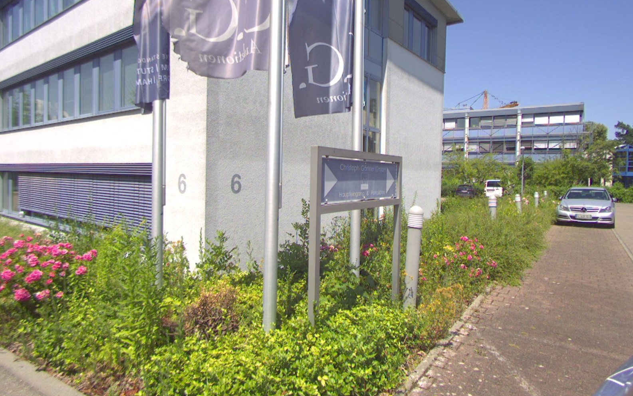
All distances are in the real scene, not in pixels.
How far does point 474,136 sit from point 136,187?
4899cm

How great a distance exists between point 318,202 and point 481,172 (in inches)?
1738

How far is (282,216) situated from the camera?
10.4ft

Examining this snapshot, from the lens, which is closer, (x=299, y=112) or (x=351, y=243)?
(x=299, y=112)

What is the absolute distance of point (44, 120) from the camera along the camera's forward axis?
516 inches

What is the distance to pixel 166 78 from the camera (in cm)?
395

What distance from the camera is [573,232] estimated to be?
12280 mm

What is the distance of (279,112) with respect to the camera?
3.11 m

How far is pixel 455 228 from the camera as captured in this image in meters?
7.29

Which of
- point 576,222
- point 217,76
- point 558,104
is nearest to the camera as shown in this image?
point 217,76

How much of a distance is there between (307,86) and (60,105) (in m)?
11.2

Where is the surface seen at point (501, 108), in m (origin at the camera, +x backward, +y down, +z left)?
(-49.18, -10.55, -22.63)

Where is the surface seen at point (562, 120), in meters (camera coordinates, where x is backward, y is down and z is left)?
(-46.03, -8.51, -28.05)

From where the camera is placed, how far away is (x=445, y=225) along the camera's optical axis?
7126 mm

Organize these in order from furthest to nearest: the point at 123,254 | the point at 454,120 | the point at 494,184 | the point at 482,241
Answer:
the point at 454,120
the point at 494,184
the point at 123,254
the point at 482,241

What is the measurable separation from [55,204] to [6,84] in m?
6.43

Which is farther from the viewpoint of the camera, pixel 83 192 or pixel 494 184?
pixel 494 184

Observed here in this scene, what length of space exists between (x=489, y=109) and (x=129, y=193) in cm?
4910

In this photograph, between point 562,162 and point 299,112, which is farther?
point 562,162

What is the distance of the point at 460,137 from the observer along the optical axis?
52.2m

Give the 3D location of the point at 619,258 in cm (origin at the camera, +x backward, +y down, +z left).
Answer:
(-807, 113, -593)

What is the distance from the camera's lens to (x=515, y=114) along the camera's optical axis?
48613 millimetres

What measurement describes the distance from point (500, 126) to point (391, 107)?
41290 millimetres
